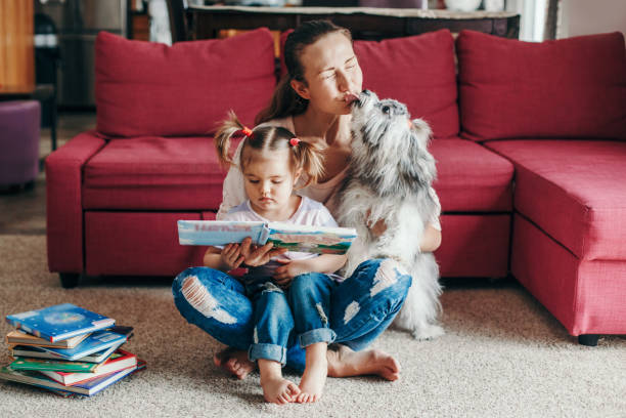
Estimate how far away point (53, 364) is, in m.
1.569
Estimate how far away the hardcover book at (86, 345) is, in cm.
158.8
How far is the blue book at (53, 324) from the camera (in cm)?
161.9
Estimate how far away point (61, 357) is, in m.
1.593
